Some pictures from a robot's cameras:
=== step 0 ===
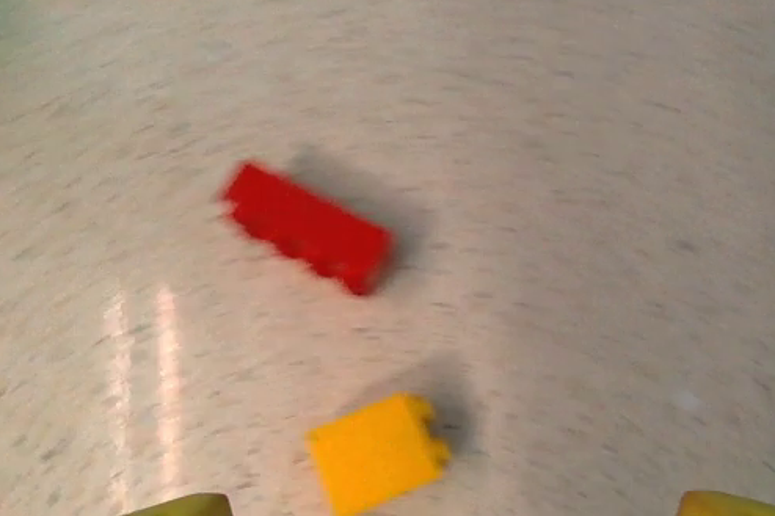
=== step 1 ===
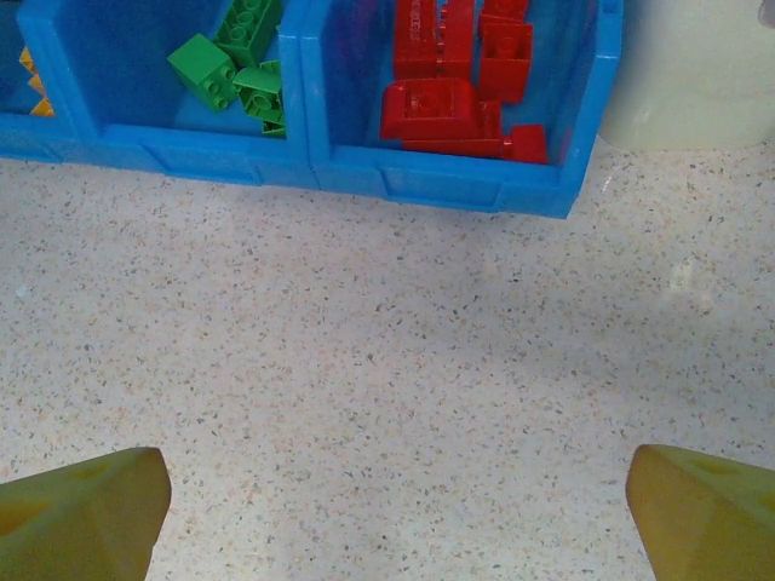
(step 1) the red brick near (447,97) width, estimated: 3.8cm
